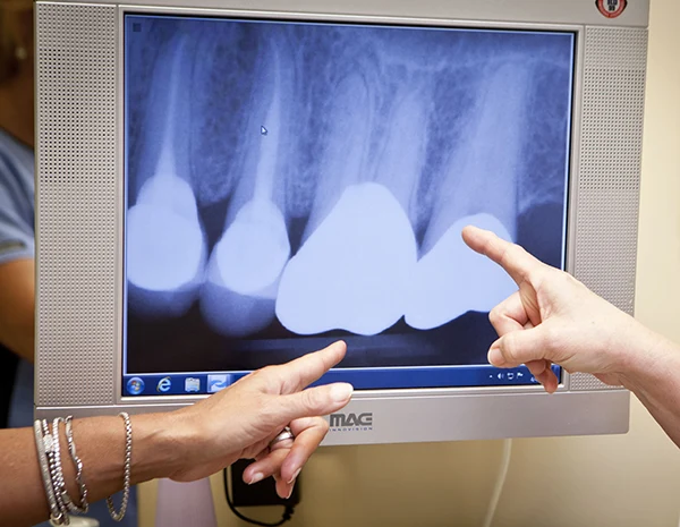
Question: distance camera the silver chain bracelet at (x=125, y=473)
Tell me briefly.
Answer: 30.5 inches or so.

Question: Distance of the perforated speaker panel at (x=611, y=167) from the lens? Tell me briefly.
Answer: 34.7 inches or so.

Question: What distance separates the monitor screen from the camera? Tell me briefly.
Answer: 33.6 inches, roughly.

